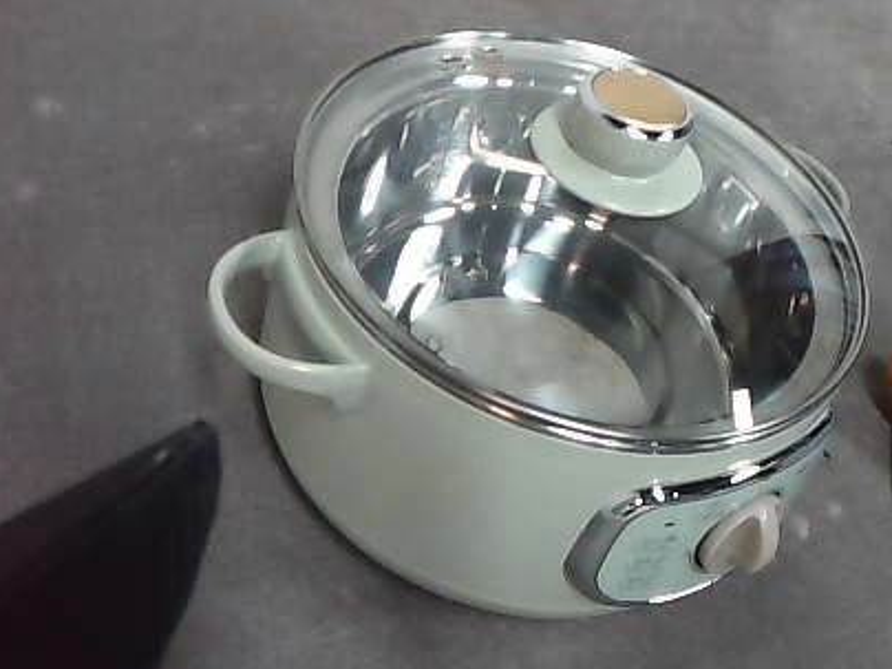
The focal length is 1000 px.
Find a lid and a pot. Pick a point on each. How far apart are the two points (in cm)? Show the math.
Lid: at (572, 239), depth ~ 51.7 cm
Pot: at (568, 301), depth ~ 54.0 cm
Offset in the image plane ~ 3.3 cm
Depth offset = 54.0 - 51.7 = 2.3 cm
Total distance = sqrt(offset in the image plane**2 + depth offset**2) = sqrt(3.3**2 + 2.3**2) = 4.0 cm
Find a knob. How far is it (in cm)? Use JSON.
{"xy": [745, 542], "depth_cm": 36.7}
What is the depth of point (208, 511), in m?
0.12
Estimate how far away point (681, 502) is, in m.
0.34
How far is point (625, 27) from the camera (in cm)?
81.8
